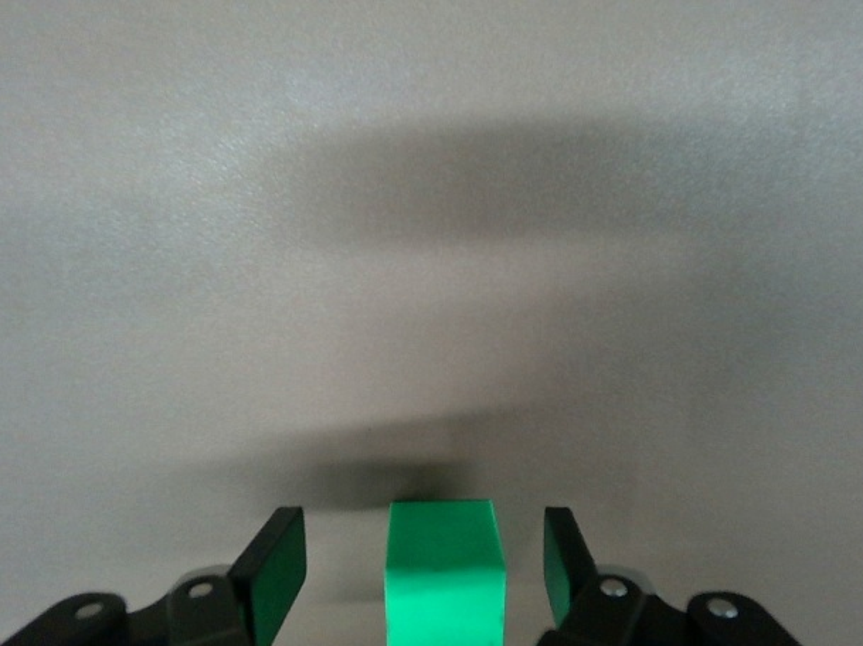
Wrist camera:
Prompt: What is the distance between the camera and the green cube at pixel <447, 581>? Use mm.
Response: About 148 mm.

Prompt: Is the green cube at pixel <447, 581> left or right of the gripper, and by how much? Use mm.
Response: I'd say 8 mm right.

